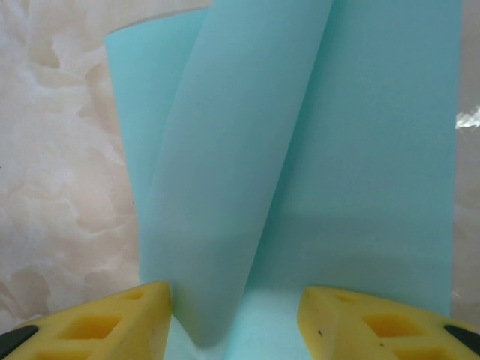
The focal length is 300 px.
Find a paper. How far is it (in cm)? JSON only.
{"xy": [212, 85], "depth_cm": 7.7}
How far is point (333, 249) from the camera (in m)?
0.08
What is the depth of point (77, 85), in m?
0.10
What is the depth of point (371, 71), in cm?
7.0
